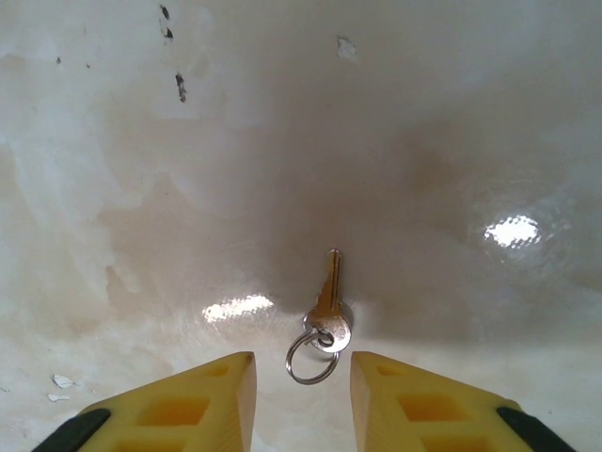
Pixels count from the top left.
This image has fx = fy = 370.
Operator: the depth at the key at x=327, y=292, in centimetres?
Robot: 9.8 centimetres
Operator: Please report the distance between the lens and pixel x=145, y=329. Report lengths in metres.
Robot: 0.119 metres
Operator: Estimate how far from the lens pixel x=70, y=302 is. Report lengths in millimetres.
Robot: 122 millimetres
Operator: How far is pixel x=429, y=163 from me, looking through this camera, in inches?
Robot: 3.2 inches
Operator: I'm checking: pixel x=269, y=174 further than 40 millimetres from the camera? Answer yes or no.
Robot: yes
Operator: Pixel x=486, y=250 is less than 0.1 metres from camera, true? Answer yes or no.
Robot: yes
